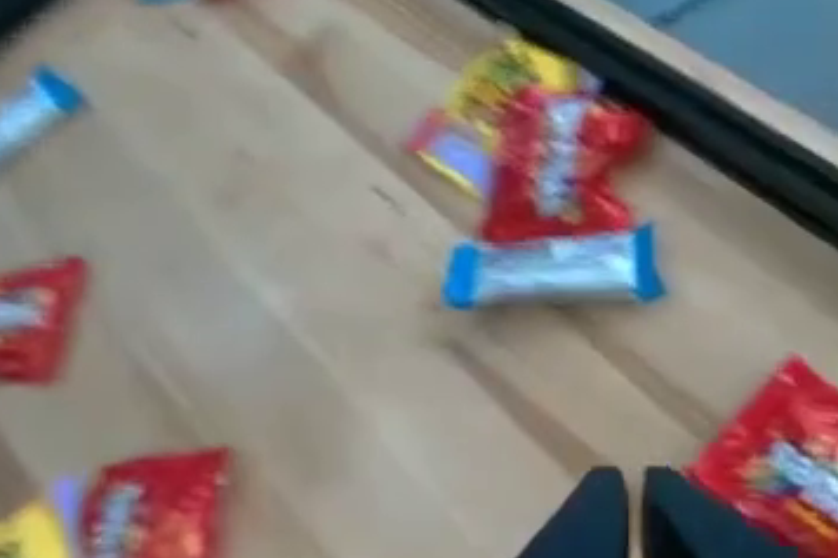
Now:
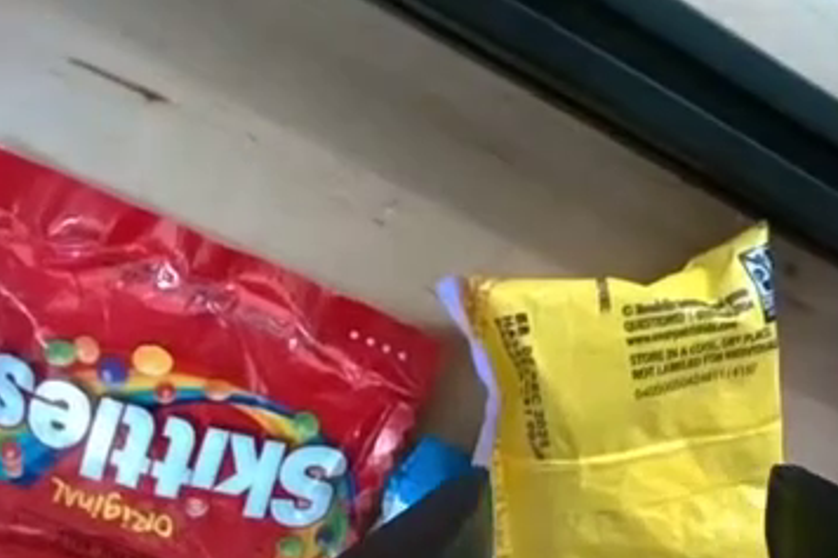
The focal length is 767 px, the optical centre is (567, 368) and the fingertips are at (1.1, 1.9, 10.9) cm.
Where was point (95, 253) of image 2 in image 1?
[835, 415]
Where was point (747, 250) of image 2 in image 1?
out of view
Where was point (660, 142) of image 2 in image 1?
out of view
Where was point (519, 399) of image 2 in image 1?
out of view
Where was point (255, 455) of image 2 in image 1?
out of view
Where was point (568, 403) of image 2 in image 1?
out of view
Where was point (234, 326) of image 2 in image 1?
out of view
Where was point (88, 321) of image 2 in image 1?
[824, 440]
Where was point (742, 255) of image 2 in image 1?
out of view
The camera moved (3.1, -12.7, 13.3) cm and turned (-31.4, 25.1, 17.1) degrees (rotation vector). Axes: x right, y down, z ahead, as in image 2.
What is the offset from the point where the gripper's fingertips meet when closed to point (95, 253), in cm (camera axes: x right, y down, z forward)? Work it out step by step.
In image 1: (835, 415)
Lens distortion: small
Corrected for the turn = (835, 415) rotated by (31.4, -25.1, -17.1) degrees = (430, -69)
Parallax in x = 430 − 95 = 335 px
Pixels from centre = 430 − 567 = -137 px
Depth = (focal length × move right − pixels from centre × move ahead) ÷ parallax = (767 × 3.1 − (-137) × 13.3) ÷ 335 = (2377.7 − (-1822.1)) ÷ 335 = 4199.8 ÷ 335 = 12.5 cm
Right of the camera = (x − centre x) × depth ÷ focal length = (95 − 567) × 12.5 ÷ 767 = -7.7 cm
Down from the camera = (y − centre y) × depth ÷ focal length = (253 − 368) × 12.5 ÷ 767 = -1.9 cm
Offset = (right, down, depth) − fingertips = (-7.7, -1.9, 12.5) − (1.1, 1.9, 10.9) = (-8.8, -3.8, 1.6) cm
Is that point where the fingertips would close? no
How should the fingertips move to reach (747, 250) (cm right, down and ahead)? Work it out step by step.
In image 1: out of view, so can't triangulate
Depth ≈ 12.9 cm
Right of the camera = (x − centre x) × depth ÷ focal length = (747 − 567) × 12.9 ÷ 767 = 3.0 cm
Down from the camera = (y − centre y) × depth ÷ focal length = (250 − 368) × 12.9 ÷ 767 = -2.0 cm
Offset = (right, down, depth) − fingertips = (3.0, -2.0, 12.9) − (1.1, 1.9, 10.9) = (1.9, -3.9, 2.0) cm
Is that point where the fingertips would close? no
